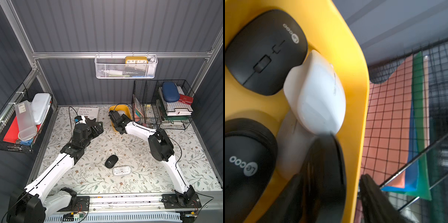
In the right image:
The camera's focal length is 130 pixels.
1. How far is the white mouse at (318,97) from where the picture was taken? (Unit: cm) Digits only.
10.3
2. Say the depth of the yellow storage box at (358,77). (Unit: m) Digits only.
0.183
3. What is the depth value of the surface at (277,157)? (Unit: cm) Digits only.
11.8
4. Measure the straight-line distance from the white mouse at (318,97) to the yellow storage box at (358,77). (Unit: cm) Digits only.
10.0
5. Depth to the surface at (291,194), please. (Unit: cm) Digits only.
7.2
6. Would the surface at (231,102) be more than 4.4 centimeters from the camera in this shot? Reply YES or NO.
YES
